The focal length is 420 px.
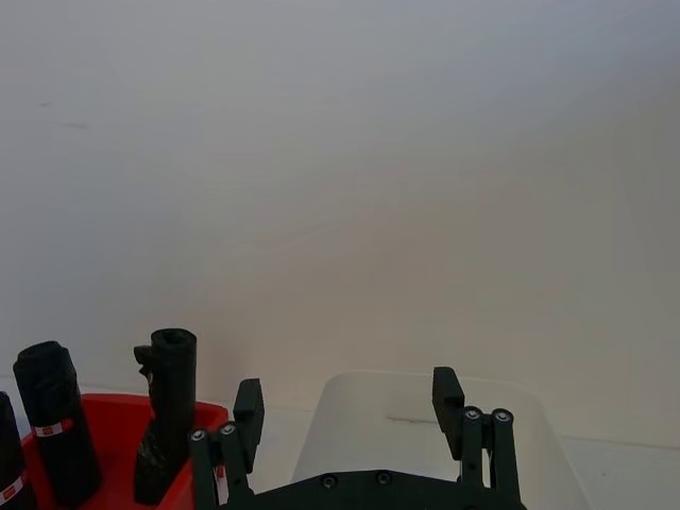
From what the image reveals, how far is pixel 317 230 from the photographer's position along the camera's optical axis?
461 millimetres

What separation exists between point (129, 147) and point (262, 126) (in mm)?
161

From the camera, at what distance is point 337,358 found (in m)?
0.50

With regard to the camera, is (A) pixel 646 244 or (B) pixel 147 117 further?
(B) pixel 147 117

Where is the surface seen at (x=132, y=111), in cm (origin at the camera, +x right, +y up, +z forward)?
(-22.6, 15.9, 45.7)

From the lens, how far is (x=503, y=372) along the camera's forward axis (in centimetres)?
47.2

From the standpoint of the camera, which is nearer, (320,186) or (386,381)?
(386,381)

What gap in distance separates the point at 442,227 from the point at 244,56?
0.27m

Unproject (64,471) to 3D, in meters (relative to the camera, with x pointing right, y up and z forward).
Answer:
(-0.254, -0.200, 0.384)

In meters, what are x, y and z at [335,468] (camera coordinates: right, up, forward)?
(-0.003, -0.211, 0.413)

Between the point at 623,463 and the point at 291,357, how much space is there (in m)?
0.38

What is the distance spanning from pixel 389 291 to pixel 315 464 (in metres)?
0.20

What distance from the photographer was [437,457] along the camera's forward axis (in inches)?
16.41

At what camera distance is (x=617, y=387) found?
45.4 centimetres

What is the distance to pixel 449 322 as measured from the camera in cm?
46.6

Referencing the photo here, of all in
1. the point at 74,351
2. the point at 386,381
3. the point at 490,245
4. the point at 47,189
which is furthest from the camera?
the point at 74,351

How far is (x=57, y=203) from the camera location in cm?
50.5

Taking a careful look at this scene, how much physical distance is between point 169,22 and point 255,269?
0.895ft

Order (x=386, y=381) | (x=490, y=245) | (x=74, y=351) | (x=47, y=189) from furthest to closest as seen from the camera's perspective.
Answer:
(x=74, y=351) → (x=47, y=189) → (x=490, y=245) → (x=386, y=381)

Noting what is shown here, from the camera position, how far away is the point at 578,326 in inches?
17.45

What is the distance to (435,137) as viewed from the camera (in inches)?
16.29

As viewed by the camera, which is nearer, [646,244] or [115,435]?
[646,244]

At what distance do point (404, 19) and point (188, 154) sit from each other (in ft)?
0.86
